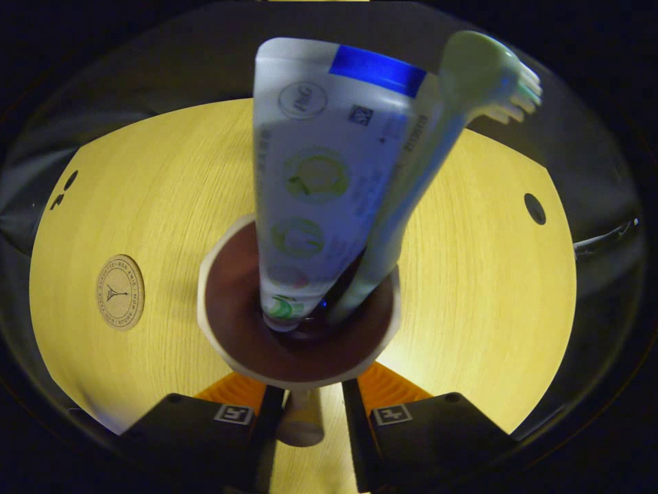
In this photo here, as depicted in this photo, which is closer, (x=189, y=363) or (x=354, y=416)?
(x=354, y=416)

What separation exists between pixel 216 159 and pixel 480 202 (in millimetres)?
306

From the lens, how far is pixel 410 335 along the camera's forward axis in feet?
0.542

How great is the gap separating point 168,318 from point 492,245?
33.9cm

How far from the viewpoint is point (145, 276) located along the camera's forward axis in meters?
0.159

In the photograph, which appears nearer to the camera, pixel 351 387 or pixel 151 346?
pixel 351 387

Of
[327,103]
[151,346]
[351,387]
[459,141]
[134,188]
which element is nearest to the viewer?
[327,103]

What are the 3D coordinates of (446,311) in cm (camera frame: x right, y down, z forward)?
(10.9, 6.6, 17.3)

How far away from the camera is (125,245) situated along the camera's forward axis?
16.5 cm

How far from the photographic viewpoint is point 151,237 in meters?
0.171

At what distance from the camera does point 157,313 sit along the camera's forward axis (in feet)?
0.491

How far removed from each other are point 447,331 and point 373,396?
12.5 cm

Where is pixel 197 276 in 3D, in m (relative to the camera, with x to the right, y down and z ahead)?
(-0.113, 0.029, 0.165)

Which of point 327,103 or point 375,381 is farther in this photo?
point 375,381

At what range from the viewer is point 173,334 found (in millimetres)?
146

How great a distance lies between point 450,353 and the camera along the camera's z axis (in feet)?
0.528

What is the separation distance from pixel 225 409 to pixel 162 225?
0.664 feet

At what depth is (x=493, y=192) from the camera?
0.219 m

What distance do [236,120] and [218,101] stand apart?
95 millimetres

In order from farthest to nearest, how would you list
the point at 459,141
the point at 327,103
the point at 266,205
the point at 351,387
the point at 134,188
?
1. the point at 459,141
2. the point at 134,188
3. the point at 351,387
4. the point at 266,205
5. the point at 327,103

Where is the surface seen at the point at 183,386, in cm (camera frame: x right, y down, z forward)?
(-13.3, 14.7, 13.0)

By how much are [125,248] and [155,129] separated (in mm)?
230

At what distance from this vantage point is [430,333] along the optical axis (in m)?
0.166
